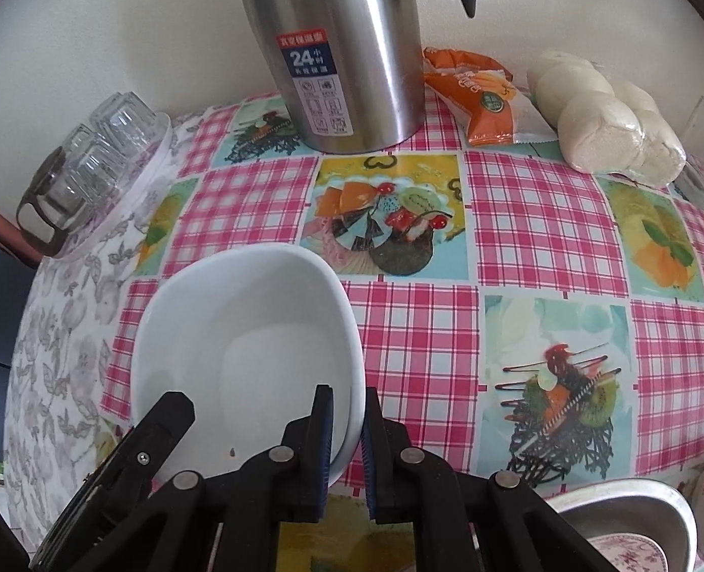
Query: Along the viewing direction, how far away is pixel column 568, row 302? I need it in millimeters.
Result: Approximately 163 mm.
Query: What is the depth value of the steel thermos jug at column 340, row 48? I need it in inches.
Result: Approximately 6.3 in.
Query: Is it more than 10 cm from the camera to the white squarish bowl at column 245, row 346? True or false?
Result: True.
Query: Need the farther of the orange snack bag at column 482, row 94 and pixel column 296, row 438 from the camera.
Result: The orange snack bag at column 482, row 94.
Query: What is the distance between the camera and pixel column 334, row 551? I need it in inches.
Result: Approximately 5.0 in.
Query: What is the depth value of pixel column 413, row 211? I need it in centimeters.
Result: Approximately 21.0 cm.
